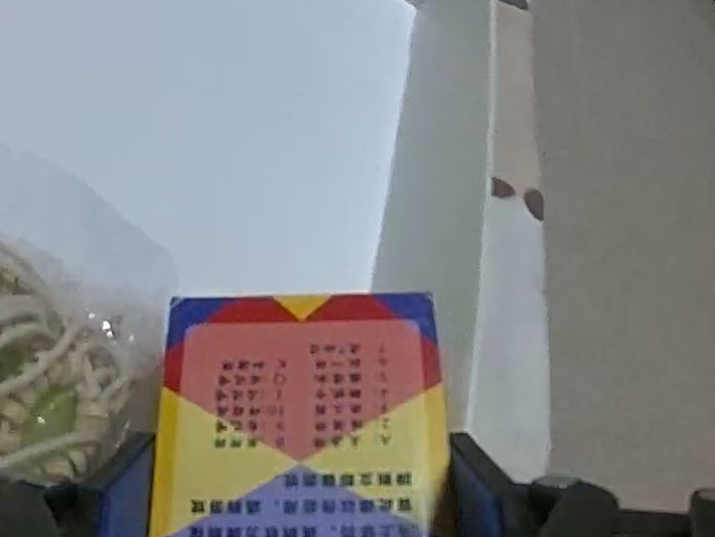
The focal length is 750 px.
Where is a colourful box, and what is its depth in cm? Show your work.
Position in the image: (299, 490)
Edge pixels: (154, 478), (447, 471)
Span in the image = sqrt((447 - 154)**2 + (478 - 471)**2) = 293 px
Physical span ~ 5.1 cm
Distance = focal length * physical span / span in the image = 750 * 5.1 / 293 = 13.1 cm
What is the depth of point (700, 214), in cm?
44.3
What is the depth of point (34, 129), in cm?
19.6
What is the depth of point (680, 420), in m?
0.341
